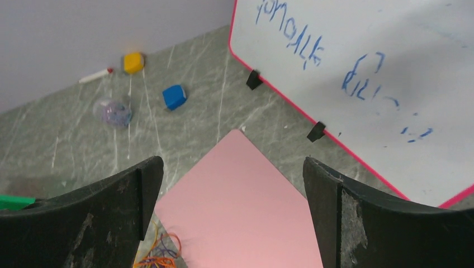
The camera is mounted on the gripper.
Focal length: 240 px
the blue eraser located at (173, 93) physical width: 46 millimeters
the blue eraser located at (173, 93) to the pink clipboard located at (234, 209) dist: 263 millimeters
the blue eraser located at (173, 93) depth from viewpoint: 499 millimeters
